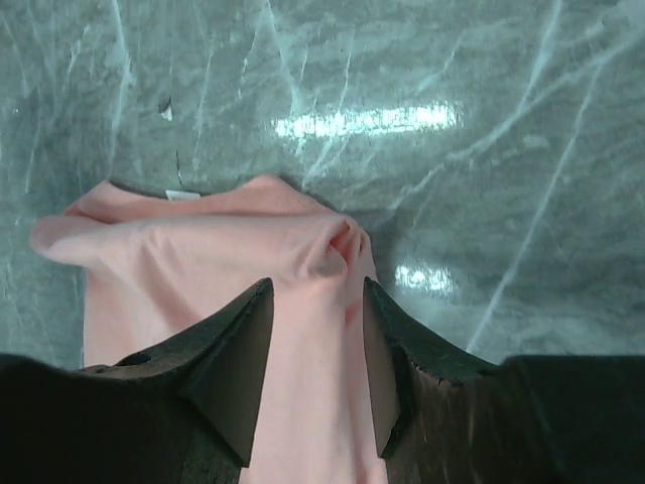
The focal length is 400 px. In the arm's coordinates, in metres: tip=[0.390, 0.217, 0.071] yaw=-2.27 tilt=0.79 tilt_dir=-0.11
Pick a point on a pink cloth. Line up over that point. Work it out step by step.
Pink cloth: at (164, 262)
Going straight down, the gripper lands at: (345, 271)
Error right in the picture ≈ -0.095 m
Error up in the picture ≈ -0.005 m (measured in the arm's xy plane; from this camera angle, the point appears above the landing spot)
Picture right, in the arm's axes = (cos(yaw), sin(yaw)) = (cos(-2.27), sin(-2.27)) = (-0.644, -0.765)
Picture up, in the arm's axes = (-sin(yaw), cos(yaw)) = (0.765, -0.644)
Move = error right * picture right + error up * picture up = -0.095 * (-0.644, -0.765) + (-0.005) * (0.765, -0.644) = (0.057, 0.076) m
Target = tip + move = (0.390, 0.217) + (0.057, 0.076) = (0.447, 0.293) m
Distance to move = sqrt(0.057^2 + 0.076^2) = 0.095 m
Lined up already (within 0.02 m)? 0.095 >= 0.02, so no
